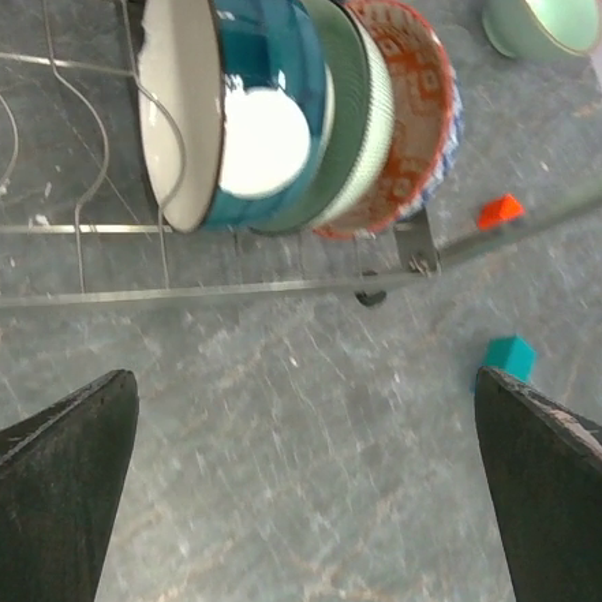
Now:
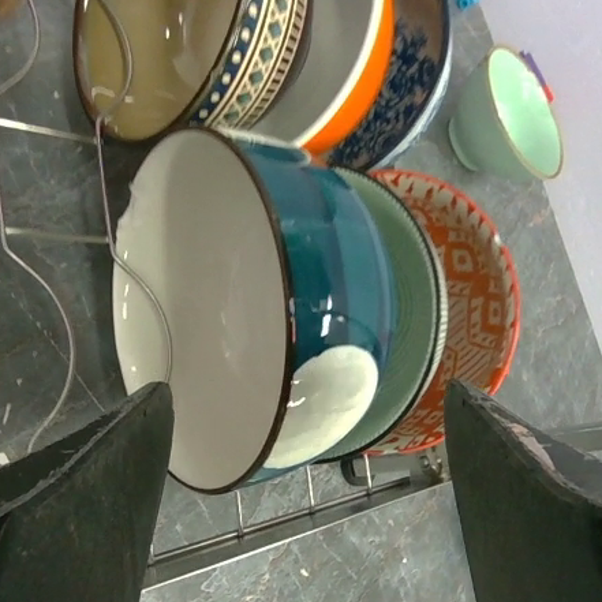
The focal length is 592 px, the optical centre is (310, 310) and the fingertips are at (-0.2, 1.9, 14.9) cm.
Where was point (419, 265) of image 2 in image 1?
[353, 49]
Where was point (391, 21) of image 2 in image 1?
out of view
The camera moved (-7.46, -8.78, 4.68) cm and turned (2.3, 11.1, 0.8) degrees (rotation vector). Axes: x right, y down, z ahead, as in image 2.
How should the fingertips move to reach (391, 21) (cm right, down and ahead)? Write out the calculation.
In image 1: out of view, so can't triangulate
Estimated depth ~ 21.7 cm
Right of the camera = (x - centre x) * depth / focal length = (391 - 310) * 21.7 / 592 = 3.0 cm
Down from the camera = (y - centre y) * depth / focal length = (21 - 310) * 21.7 / 592 = -10.6 cm
Offset = (right, down, depth) - fingertips = (3.0, -10.6, 21.7) - (-0.2, 1.9, 14.9) = (3.2, -12.5, 6.8) cm
Is that point where the fingertips would close? no
